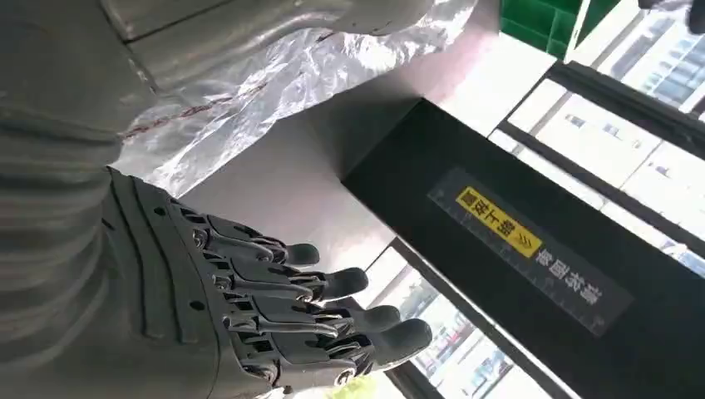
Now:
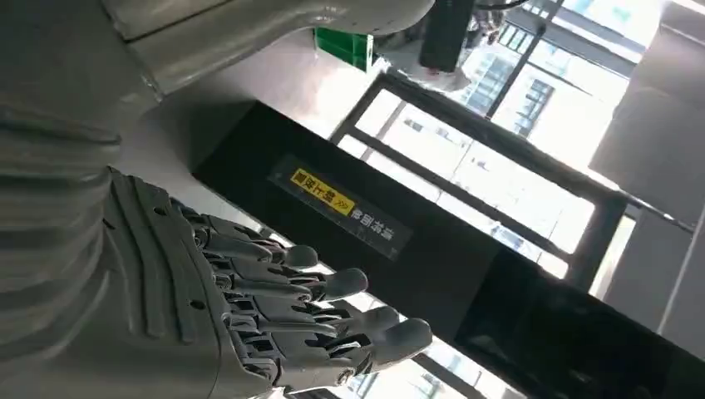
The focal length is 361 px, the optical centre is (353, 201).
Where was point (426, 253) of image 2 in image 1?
[655, 336]
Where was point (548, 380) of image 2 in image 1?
out of view
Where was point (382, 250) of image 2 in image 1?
[579, 317]
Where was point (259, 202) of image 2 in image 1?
[415, 224]
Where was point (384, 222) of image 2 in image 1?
[585, 275]
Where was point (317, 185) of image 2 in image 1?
[490, 212]
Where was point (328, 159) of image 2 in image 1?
[509, 178]
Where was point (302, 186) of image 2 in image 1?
[470, 210]
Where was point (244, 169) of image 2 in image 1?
[399, 182]
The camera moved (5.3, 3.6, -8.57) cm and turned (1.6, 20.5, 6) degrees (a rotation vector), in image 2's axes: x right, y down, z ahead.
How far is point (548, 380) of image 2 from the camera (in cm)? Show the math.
Match in image 1: out of view, so can't triangulate
Estimated depth ≈ 40.7 cm
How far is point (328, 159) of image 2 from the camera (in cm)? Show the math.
Match in image 1: (509, 178)
Lens distortion: small
Without the rotation = (509, 178) rotated by (-1.6, -20.5, -6) degrees = (369, 181)
Disparity in x = 369 - 328 = 41 px
Pixels from centre = 369 - 353 = 16 px
Depth = (focal length · move right - pixels from centre · move ahead) / disparity = (361 · 5.3 - 16 · (-8.57)) / 41 = (1913.3 - (-137.12)) / 41 = 2050.42 / 41 = 50.0 cm
